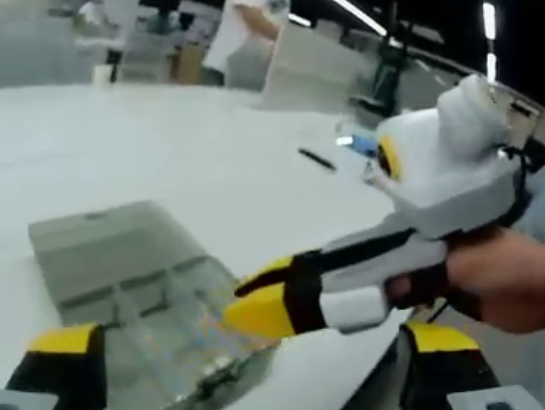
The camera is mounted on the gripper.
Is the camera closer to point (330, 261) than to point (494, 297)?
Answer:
No.
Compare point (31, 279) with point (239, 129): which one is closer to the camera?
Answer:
point (31, 279)
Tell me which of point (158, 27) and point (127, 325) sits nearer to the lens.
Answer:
point (127, 325)
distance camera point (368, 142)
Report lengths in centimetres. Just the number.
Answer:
108
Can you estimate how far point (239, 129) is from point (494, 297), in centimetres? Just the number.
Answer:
82
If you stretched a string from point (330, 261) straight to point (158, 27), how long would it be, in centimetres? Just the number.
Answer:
416
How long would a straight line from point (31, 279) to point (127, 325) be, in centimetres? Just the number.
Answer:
12
